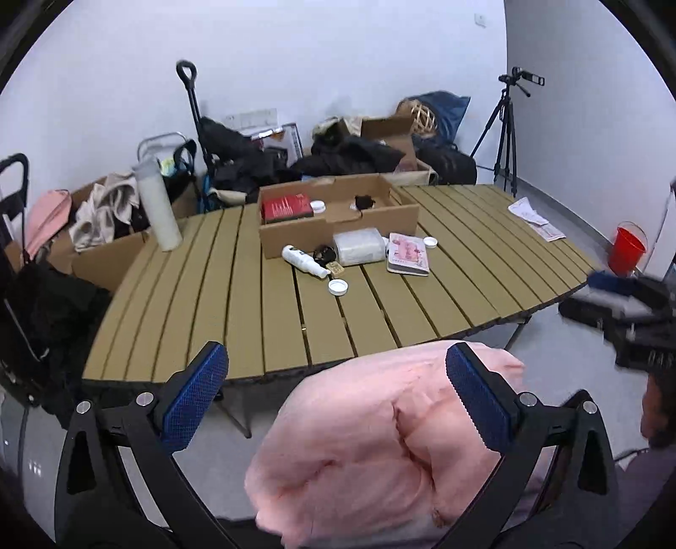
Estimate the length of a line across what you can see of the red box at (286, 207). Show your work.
True size: about 11.2 cm
Edge pixels: (261, 212), (311, 204)
Apparent size = sqrt((311 - 261)^2 + (212 - 204)^2) = 51 px
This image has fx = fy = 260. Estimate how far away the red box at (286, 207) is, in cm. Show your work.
Distance from the camera = focal length * true size / apparent size = 260 * 11.2 / 51 = 57.1 cm
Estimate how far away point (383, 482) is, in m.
0.152
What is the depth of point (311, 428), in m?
0.199
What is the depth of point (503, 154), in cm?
122.8
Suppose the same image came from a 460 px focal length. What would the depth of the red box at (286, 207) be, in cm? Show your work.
Distance from the camera = focal length * true size / apparent size = 460 * 11.2 / 51 = 101.0 cm
